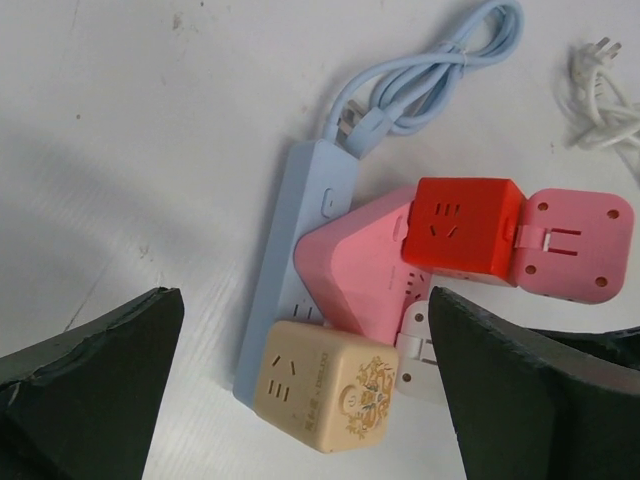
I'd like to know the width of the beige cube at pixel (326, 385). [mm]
76mm

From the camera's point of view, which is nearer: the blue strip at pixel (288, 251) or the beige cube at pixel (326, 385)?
the beige cube

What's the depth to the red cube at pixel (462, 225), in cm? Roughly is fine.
26cm

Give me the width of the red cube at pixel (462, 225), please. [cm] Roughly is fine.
6cm

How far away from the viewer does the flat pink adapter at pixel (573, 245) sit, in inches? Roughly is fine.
10in

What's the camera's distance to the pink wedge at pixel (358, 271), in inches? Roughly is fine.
10in

